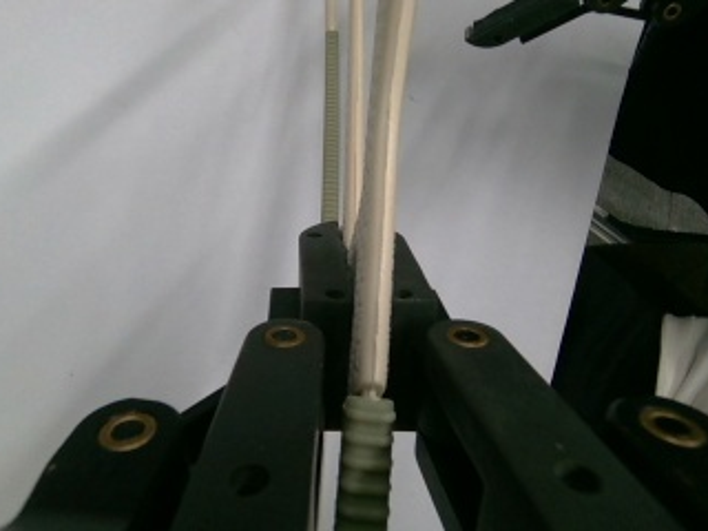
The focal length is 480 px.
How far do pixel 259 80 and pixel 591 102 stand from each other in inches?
9.15

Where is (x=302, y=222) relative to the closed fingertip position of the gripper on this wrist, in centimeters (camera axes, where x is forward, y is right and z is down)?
(9.6, -1.9, -1.4)

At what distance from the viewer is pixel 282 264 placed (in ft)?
0.629

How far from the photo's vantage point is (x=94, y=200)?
6.76 inches

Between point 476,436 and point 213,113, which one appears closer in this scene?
point 476,436

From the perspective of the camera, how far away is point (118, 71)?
198mm

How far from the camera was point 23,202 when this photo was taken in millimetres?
161

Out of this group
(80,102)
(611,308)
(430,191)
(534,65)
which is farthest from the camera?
(611,308)

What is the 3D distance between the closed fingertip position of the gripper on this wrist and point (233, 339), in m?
0.082

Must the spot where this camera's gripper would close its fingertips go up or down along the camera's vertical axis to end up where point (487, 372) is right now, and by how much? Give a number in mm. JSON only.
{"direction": "down", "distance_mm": 20}

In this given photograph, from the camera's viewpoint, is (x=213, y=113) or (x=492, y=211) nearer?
(x=213, y=113)

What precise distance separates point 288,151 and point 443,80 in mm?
118

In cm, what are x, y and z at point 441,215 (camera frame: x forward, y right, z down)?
(23.7, 4.2, -2.4)

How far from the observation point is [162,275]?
6.71 inches

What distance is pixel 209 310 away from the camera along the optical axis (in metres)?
0.172

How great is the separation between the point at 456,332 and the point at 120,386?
11.8 centimetres

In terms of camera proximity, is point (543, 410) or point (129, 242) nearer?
point (543, 410)

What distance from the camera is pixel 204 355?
16.5cm

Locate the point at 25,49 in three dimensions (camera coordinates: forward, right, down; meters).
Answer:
(0.186, -0.135, -0.089)

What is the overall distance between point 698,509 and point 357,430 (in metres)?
0.039

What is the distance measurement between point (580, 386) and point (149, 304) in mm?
280

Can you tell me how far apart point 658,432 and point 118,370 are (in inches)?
5.72

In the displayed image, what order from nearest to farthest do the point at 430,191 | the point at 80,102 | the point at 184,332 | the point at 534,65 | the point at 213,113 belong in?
the point at 184,332
the point at 80,102
the point at 213,113
the point at 430,191
the point at 534,65

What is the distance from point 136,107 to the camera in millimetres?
195

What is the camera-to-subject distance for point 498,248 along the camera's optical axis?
24.4cm

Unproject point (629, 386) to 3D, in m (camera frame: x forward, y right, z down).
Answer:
(0.332, 0.182, 0.080)

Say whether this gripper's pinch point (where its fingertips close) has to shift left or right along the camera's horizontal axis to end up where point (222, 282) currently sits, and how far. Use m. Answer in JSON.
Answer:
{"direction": "left", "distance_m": 0.046}
